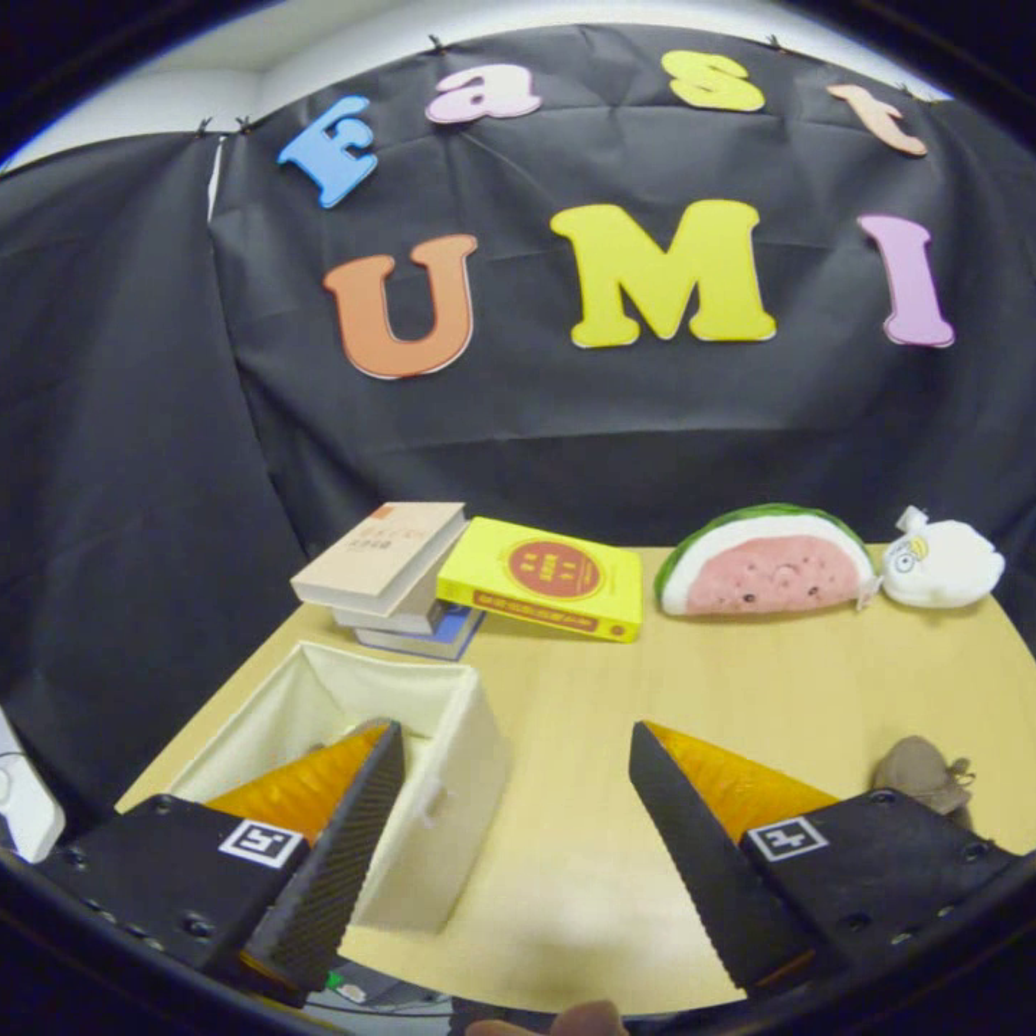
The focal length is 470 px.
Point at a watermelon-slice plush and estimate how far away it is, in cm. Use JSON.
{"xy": [769, 564], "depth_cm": 52.5}
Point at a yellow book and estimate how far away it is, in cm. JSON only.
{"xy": [546, 579], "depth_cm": 61.3}
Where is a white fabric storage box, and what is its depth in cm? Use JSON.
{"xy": [445, 784], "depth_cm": 26.9}
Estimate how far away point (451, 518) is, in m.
0.762
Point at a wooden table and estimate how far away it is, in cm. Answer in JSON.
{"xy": [747, 691], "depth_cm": 45.6}
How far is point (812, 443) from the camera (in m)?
0.725
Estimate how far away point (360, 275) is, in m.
0.764
